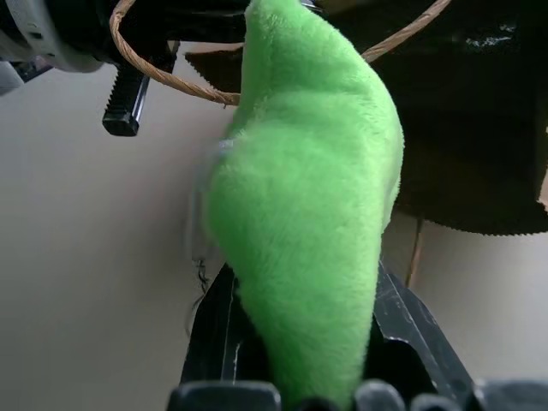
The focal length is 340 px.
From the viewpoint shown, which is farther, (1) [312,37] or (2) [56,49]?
(2) [56,49]

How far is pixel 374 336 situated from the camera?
0.195 feet

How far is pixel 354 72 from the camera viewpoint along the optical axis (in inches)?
2.62

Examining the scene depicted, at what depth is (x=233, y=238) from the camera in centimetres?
5.6

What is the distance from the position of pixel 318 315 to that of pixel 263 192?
0.071 feet

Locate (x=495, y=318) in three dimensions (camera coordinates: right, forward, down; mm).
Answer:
(112, 166, 56)

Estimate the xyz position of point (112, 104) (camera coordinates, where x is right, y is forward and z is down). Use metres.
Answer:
(-0.072, 0.152, -0.046)

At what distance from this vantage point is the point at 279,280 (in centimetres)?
5.4

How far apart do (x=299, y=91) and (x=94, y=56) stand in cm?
13.5

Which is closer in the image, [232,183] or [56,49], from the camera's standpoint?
[232,183]

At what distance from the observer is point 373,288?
0.058m

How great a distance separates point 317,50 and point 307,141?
0.79 inches

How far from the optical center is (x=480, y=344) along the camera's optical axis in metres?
0.162

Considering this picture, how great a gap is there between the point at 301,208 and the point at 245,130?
0.068 feet

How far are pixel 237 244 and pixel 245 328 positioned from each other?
0.054 feet

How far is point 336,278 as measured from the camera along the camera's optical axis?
0.177ft

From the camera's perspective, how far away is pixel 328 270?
54 millimetres

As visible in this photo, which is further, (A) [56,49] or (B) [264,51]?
(A) [56,49]

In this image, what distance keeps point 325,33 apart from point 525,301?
0.574 ft

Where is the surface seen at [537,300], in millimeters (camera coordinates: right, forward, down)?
(133, 166, 47)

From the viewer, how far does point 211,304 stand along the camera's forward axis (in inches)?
2.69
